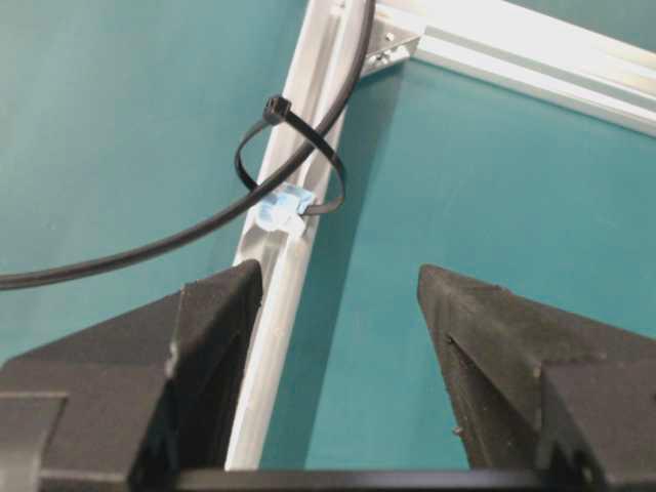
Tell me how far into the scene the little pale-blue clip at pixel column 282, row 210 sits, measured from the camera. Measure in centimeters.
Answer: 27.3 centimeters.
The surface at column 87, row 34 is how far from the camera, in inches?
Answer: 12.7 inches.
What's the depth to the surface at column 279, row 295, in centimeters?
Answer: 26.9 centimeters.
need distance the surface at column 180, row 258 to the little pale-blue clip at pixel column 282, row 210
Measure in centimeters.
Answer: 5.4 centimeters.
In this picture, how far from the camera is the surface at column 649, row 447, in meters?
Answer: 0.067 meters.
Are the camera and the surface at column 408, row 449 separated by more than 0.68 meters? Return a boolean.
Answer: False
